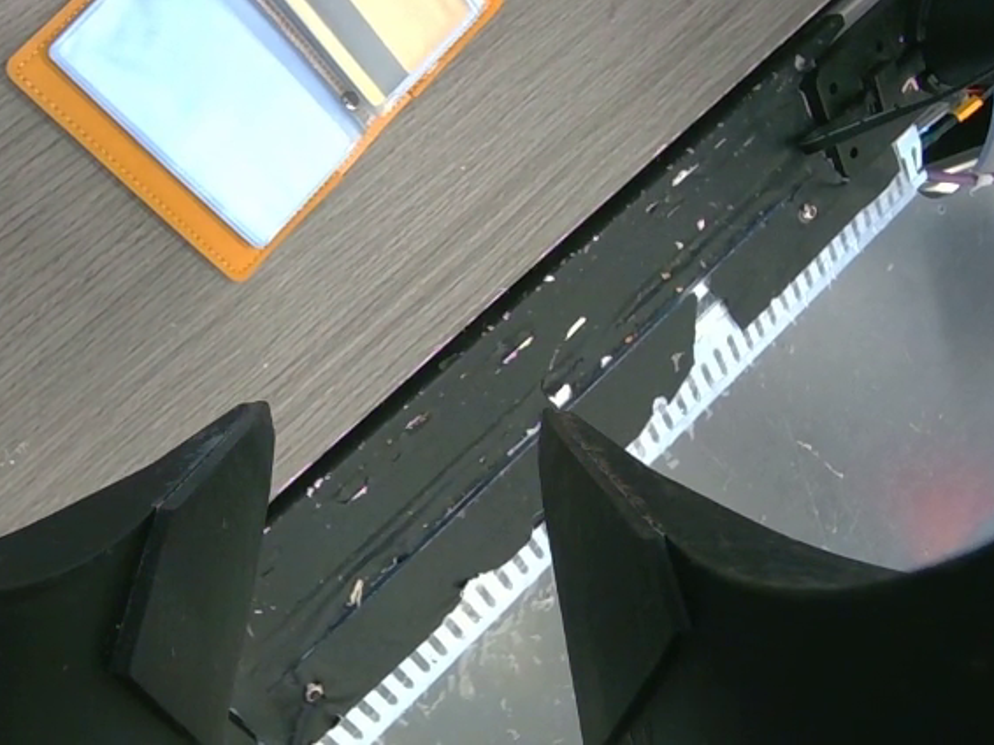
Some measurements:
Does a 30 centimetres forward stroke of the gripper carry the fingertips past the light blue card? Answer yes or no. yes
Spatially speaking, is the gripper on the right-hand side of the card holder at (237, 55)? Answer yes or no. yes
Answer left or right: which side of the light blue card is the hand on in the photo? right
